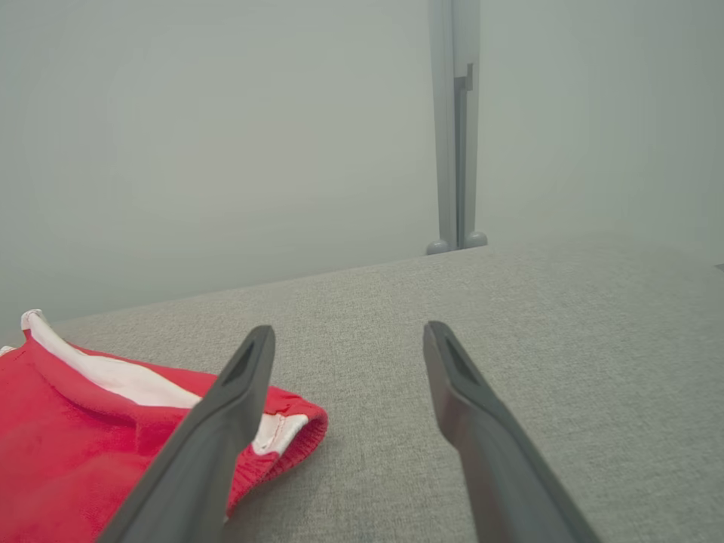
### Please report the distance between the lens and the garment at pixel (11, 431). Report lengths in cm.
20.3cm

### What distance is pixel (363, 103) from the camera at? Report lengths in cm.
53.1cm

### Say the depth of pixel (114, 42). Report lengths in cm.
45.6cm

### Estimate how far from the lens pixel (498, 431) is. Report lengths in cm.
7.4cm

### Straight-line distance, the garment at pixel (11, 431) to pixel (363, 350)? Report lengths in cm.
22.0cm

### Is pixel (513, 44) out past 29cm from the camera?
yes

### Estimate depth: pixel (372, 296). Report lengths in cm.
33.1cm

### Camera distance of pixel (50, 455)? Report lengths in cm.
18.6cm

